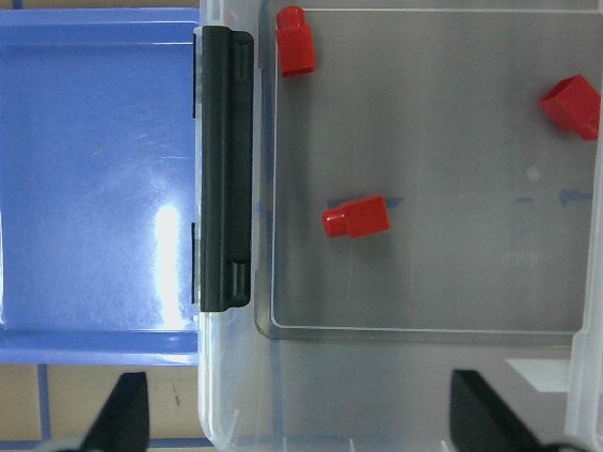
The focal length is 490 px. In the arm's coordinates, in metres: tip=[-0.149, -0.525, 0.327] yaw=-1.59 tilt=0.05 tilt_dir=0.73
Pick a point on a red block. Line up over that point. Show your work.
Red block: pixel (360, 217)
Going straight down, the gripper lands at: (289, 234)
Gap right in the image: about 0.063 m
Gap up in the image: about 0.020 m
Image right, in the arm's axes = (cos(yaw), sin(yaw)) = (cos(-1.59), sin(-1.59)) = (-0.019, -1.000)
Image up, in the arm's axes = (-sin(yaw), cos(yaw)) = (1.000, -0.019)
Move = gap right * image right + gap up * image up = 0.063 * (-0.019, -1.000) + 0.020 * (1.000, -0.019) = (0.019, -0.063) m
Target = tip + move = (-0.149, -0.525) + (0.019, -0.063) = (-0.130, -0.588) m
Length of the move = sqrt(0.019^2 + (-0.063)^2) = 0.066 m
Lined up before the move (within 0.02 m)? 0.066 >= 0.02, so no
